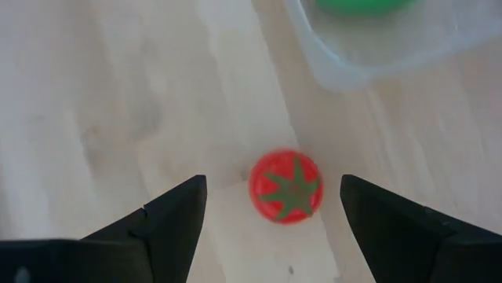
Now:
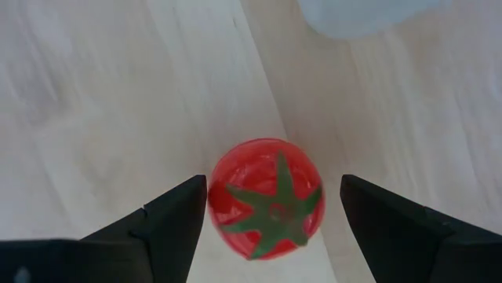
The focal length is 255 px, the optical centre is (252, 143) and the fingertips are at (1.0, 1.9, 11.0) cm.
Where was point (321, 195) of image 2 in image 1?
[320, 183]
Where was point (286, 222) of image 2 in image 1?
[299, 198]
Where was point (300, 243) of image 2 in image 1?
[307, 213]
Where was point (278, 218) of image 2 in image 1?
[294, 195]
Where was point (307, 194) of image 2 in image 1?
[312, 181]
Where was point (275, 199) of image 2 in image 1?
[291, 180]
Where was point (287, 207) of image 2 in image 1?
[299, 188]
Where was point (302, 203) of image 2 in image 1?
[308, 186]
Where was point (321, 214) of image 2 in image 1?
[321, 197]
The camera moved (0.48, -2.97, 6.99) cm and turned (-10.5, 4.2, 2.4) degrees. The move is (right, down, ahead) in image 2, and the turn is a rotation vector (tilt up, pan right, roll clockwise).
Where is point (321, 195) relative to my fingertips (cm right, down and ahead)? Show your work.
In image 1: (320, 183)
Lens distortion: small
Without the rotation = (320, 183) rotated by (10.5, -4.2, -2.4) degrees = (300, 133)
Parallax in y = 133 - 195 = -62 px
Pixels from centre = 133 - 143 = -10 px
Depth = (focal length × move down - pixels from centre × move ahead) / parallax = (255 × (-2.97) - (-10) × 6.99) / (-62) = (-757.35 - (-69.9)) / (-62) = -687.45 / (-62) = 11.1 cm
Right of the camera = (x - centre x) × depth / focal length = (321 - 252) × 11.1 / 255 = 3.0 cm
Down from the camera = (y - centre y) × depth / focal length = (195 - 143) × 11.1 / 255 = 2.3 cm
Offset = (right, down, depth) - fingertips = (3.0, 2.3, 11.1) - (1.0, 1.9, 11.0) = (2.0, 0.4, 0.1) cm
If I closed now, would that point be between the fingertips? yes
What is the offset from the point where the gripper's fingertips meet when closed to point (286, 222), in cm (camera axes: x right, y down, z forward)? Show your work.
In image 1: (299, 198)
Lens distortion: small
Without the rotation = (299, 198) rotated by (10.5, -4.2, -2.4) degrees = (280, 149)
Parallax in y = 149 - 222 = -73 px
Pixels from centre = 149 - 143 = 6 px
Depth = (focal length × move down - pixels from centre × move ahead) / parallax = (255 × (-2.97) - 6 × 6.99) / (-73) = (-757.35 - 41.94) / (-73) = -799.29 / (-73) = 10.9 cm
Right of the camera = (x - centre x) × depth / focal length = (286 - 252) × 10.9 / 255 = 1.5 cm
Down from the camera = (y - centre y) × depth / focal length = (222 - 143) × 10.9 / 255 = 3.4 cm
Offset = (right, down, depth) - fingertips = (1.5, 3.4, 10.9) - (1.0, 1.9, 11.0) = (0.5, 1.5, -0.1) cm
If I closed now, would that point be between the fingertips? maybe
